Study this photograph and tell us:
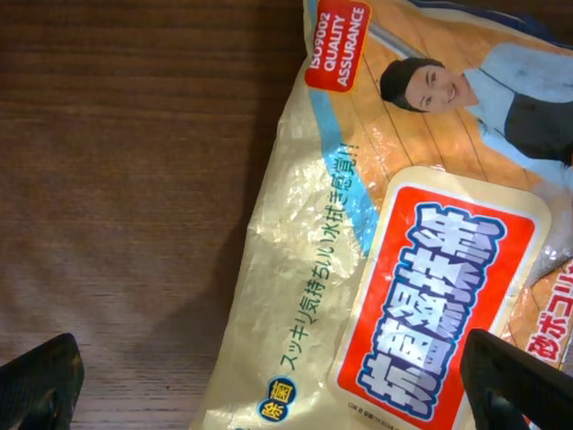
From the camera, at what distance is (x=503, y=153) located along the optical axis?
0.12 metres

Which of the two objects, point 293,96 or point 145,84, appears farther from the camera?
point 145,84

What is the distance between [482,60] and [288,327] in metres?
0.11

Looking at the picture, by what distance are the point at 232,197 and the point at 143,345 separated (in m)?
0.09

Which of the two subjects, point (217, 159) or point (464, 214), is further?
point (217, 159)

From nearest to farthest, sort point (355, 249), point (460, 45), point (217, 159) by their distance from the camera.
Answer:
point (460, 45) → point (355, 249) → point (217, 159)

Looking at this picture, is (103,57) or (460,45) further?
(103,57)

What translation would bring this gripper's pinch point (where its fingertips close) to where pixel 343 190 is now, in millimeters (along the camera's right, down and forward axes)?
(23, -42, 40)

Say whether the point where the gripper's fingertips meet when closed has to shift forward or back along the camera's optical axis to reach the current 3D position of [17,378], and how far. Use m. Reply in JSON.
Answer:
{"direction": "back", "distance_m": 0.025}

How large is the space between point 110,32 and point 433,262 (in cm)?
14.9

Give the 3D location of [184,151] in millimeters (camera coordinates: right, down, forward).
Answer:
(-43, -27, 162)

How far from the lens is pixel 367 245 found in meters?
0.14

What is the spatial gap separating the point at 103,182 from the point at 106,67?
47 mm

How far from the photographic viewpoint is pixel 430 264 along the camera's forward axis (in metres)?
0.14

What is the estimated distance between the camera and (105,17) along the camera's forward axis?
0.15 meters

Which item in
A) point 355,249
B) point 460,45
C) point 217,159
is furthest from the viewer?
point 217,159

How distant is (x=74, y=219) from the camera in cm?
17.0

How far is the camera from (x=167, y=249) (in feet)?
0.57

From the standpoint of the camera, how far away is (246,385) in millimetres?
152

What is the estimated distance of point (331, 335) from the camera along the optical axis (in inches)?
5.83

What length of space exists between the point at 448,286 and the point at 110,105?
14.7 cm

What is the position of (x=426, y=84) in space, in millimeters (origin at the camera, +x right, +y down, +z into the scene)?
(44, -41, 122)

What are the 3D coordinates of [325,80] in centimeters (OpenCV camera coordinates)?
(1.3, -4.4, 12.7)

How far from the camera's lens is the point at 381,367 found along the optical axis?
0.15 metres

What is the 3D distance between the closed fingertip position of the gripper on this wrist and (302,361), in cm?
6.1

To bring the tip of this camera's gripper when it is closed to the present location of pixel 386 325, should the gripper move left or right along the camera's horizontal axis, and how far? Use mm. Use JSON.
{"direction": "right", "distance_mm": 40}
